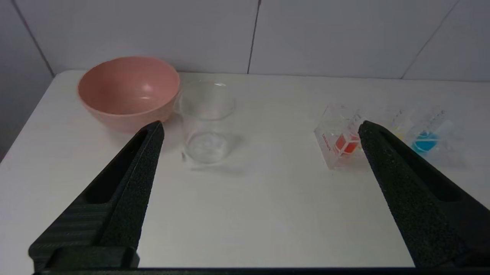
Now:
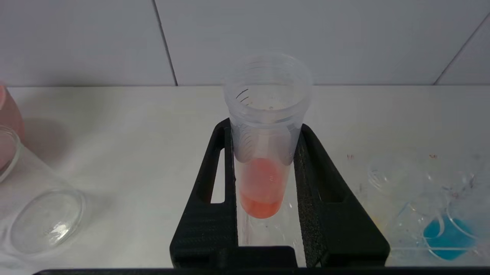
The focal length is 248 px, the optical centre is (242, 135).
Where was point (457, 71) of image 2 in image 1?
[414, 69]
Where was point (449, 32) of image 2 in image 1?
[411, 46]
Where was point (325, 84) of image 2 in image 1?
[342, 75]
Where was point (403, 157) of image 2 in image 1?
[394, 114]
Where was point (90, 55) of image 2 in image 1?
[201, 49]
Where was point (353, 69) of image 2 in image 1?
[360, 66]
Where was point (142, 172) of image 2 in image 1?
[252, 122]
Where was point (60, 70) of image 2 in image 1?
[173, 59]
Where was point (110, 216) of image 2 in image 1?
[244, 145]
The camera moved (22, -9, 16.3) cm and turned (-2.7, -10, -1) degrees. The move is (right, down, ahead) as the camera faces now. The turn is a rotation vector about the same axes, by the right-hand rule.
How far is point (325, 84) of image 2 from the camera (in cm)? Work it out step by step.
In image 1: (342, 75)
Lens distortion: small
With the camera's turn undone = (342, 75) rotated by (2.7, 10, 1) degrees = (400, 58)
Shift in x = 400 − 325 = 75 px
Pixels from centre = 400 − 242 = 158 px
Depth = (focal length × move right − pixels from centre × move ahead) / shift = (248 × 22 − 158 × 16.3) / 75 = (5456 − 2575.4) / 75 = 2880.6 / 75 = 38.4 cm
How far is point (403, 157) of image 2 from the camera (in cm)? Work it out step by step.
In image 1: (394, 114)
Lens distortion: small
With the camera's turn undone = (394, 114) rotated by (2.7, 10, 1) degrees = (463, 102)
Shift in x = 463 − 403 = 60 px
Pixels from centre = 463 − 242 = 221 px
Depth = (focal length × move right − pixels from centre × move ahead) / shift = (248 × 22 − 221 × 16.3) / 60 = (5456 − 3602.3) / 60 = 1853.7 / 60 = 30.9 cm
